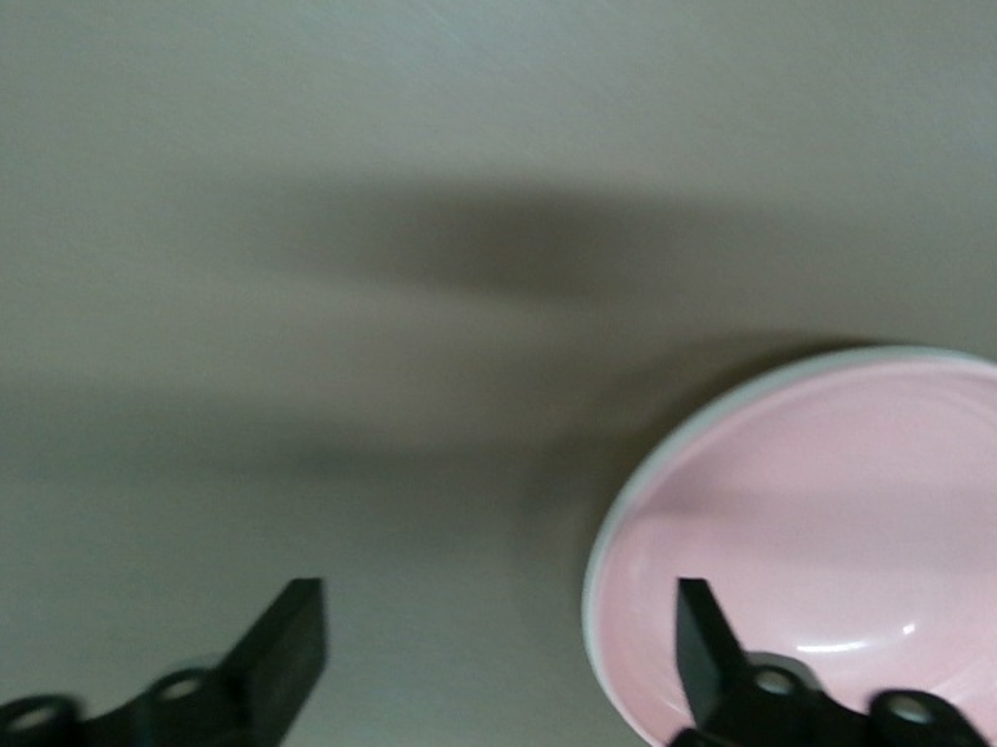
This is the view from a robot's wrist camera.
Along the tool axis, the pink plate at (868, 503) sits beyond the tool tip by 8.6cm.
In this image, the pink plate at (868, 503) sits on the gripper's right.
